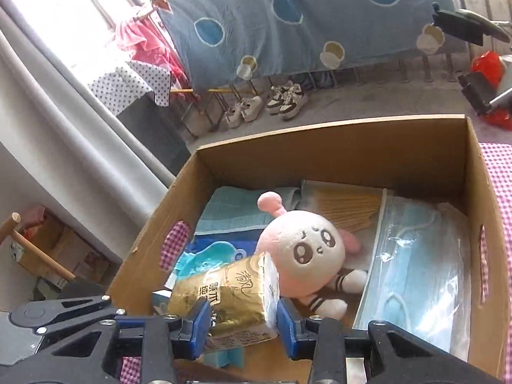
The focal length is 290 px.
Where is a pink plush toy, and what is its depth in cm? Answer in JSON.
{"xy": [306, 248], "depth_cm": 26.5}
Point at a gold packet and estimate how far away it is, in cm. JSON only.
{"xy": [242, 293], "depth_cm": 14.2}
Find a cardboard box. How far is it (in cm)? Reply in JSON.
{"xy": [417, 156], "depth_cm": 26.9}
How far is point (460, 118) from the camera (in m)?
0.21
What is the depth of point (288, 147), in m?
0.34
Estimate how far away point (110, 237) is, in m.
1.23
